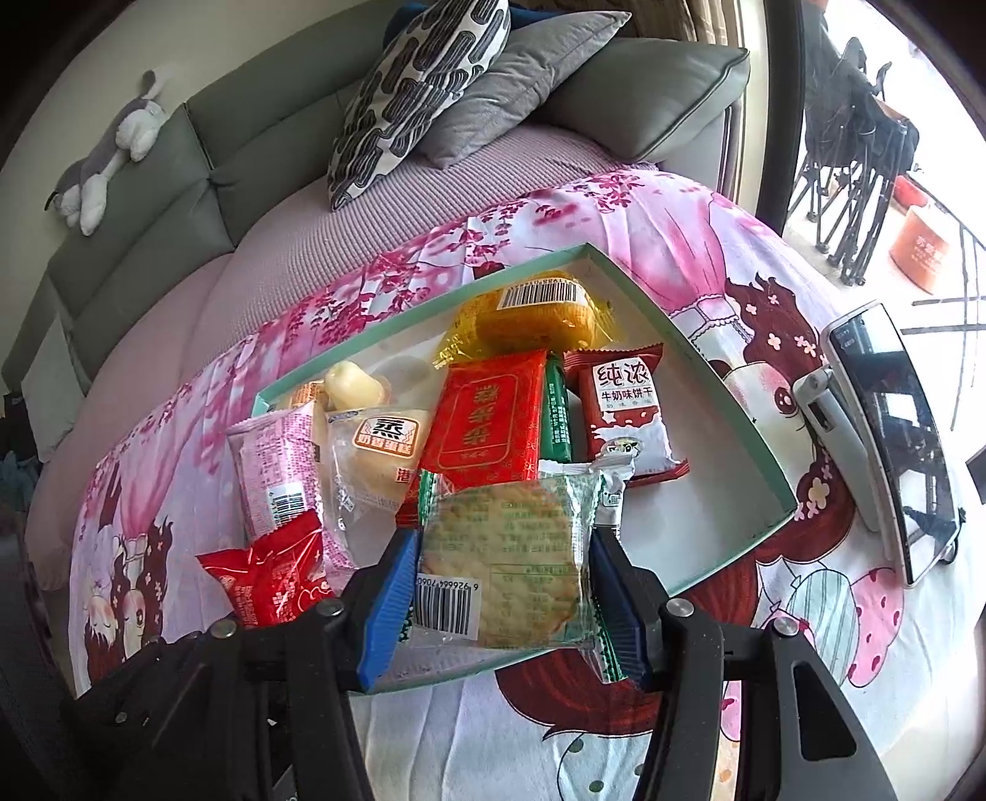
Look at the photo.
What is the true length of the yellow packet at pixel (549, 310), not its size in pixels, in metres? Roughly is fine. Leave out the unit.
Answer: 0.09
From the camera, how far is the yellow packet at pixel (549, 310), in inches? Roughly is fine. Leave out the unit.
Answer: 8
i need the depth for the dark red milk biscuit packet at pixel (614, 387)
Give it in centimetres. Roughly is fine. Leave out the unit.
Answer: 19
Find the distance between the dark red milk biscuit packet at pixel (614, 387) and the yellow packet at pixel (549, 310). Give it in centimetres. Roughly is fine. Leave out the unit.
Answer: 6
